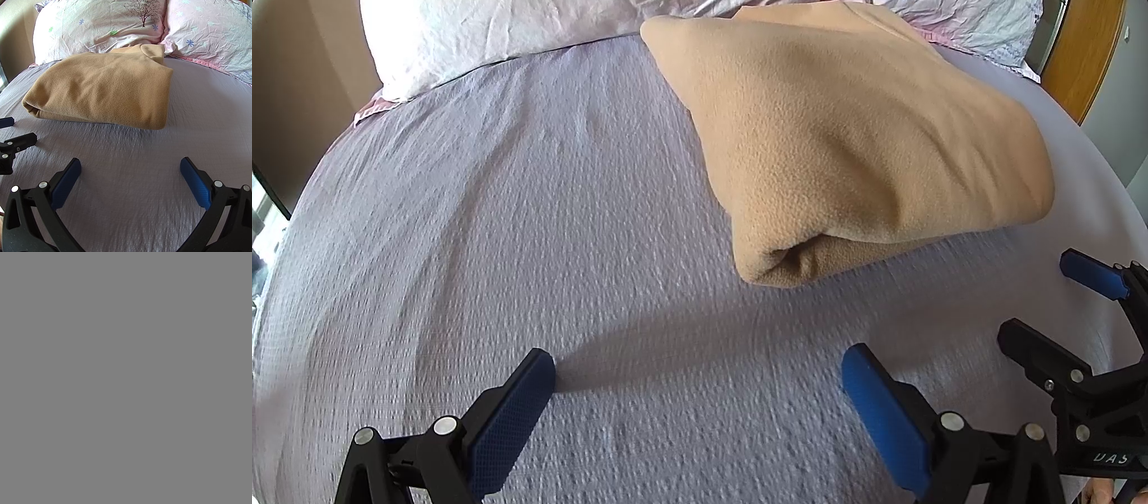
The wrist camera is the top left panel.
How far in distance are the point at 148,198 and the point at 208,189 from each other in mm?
62

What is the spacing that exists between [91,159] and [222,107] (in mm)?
249

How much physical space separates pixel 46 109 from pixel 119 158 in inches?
4.45

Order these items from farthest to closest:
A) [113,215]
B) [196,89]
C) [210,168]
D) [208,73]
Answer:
[208,73] > [196,89] > [210,168] > [113,215]

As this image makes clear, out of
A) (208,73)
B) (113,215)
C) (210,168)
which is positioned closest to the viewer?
(113,215)

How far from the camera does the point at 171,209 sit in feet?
0.30

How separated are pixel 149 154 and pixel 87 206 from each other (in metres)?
0.09

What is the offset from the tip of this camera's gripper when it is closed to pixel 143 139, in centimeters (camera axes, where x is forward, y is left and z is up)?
(1.4, -1.5, 2.0)

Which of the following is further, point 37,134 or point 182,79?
point 182,79

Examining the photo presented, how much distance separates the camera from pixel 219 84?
0.23m

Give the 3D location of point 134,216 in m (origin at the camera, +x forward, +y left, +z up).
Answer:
(0.090, -0.007, -0.087)

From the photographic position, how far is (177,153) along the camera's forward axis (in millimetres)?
129

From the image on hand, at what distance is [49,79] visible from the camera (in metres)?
0.13

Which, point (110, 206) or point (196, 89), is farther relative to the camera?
point (196, 89)

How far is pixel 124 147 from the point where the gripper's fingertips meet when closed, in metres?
0.02

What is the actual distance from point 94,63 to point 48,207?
17.9 centimetres

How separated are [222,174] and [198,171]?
6.8 cm

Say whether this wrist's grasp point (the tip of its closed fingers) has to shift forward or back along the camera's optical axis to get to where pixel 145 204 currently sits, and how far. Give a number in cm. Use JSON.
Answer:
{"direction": "back", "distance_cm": 3.2}

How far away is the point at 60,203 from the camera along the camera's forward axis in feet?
0.20

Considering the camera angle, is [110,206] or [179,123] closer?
[110,206]

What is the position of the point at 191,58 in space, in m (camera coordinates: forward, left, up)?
(0.308, -0.219, 0.227)

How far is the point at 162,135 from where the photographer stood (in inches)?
5.70

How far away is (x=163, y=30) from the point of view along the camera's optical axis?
29.2 centimetres

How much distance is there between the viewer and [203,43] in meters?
0.24

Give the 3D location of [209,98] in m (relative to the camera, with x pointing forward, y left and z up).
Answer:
(0.194, -0.169, 0.056)

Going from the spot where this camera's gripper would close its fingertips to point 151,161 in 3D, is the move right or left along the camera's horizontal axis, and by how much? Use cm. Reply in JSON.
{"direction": "right", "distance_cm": 2.2}

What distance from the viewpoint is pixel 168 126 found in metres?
0.15
